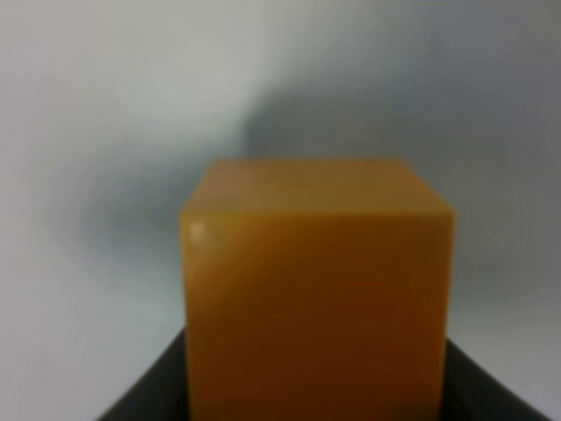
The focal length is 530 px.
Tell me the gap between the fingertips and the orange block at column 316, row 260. Something like 4cm.
